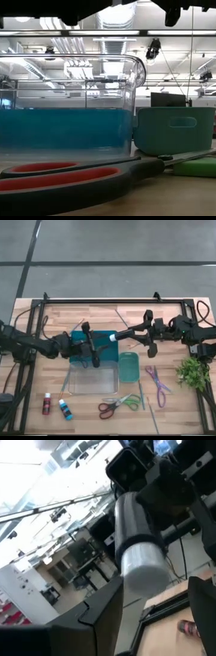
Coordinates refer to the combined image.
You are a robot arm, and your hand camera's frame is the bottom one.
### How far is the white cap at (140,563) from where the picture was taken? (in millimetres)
100 mm

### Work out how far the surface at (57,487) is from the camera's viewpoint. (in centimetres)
447.7 cm

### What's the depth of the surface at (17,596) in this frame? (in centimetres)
497.5 cm

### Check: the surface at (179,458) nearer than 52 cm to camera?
yes

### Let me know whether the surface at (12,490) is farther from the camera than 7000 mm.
no

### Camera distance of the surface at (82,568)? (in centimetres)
468.4 cm

